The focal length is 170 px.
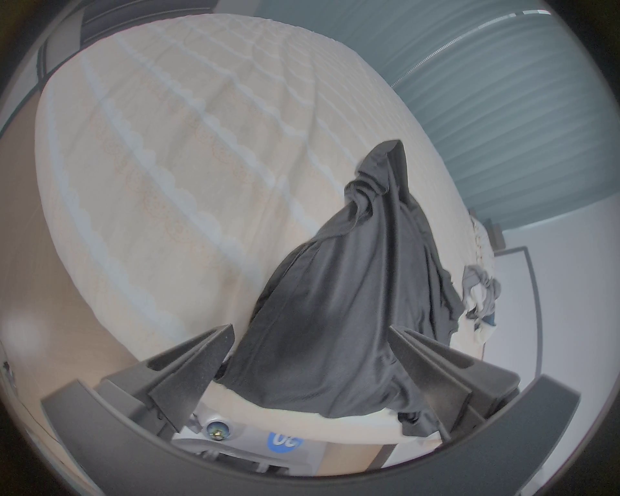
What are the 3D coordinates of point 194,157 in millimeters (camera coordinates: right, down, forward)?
(-103, -81, 120)

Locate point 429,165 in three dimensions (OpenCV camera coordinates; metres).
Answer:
(0.478, -0.327, 0.540)

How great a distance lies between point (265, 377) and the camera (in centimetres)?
11.0

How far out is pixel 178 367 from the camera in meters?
0.045

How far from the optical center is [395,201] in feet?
0.776

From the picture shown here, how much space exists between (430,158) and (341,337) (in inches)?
33.67

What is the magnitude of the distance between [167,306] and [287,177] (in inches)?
6.17

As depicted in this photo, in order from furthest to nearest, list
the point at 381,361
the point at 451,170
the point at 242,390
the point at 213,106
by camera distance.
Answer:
the point at 451,170
the point at 381,361
the point at 213,106
the point at 242,390

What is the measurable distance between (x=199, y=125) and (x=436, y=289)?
46.6cm

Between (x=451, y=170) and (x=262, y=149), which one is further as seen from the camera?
(x=451, y=170)

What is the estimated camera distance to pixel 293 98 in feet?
0.643

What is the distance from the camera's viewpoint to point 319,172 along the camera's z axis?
0.193m

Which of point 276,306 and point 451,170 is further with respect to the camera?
point 451,170

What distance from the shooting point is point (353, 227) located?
0.594ft

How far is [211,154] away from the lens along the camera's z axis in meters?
0.129

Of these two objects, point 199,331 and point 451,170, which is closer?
point 199,331

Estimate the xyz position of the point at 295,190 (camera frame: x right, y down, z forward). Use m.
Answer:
(-0.015, -0.060, 0.169)

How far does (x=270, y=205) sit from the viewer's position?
0.491ft

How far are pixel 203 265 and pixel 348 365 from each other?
0.554 feet

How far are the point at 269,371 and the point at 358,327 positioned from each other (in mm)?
105

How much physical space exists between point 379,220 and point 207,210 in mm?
213

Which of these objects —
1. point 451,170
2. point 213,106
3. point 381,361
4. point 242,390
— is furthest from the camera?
point 451,170
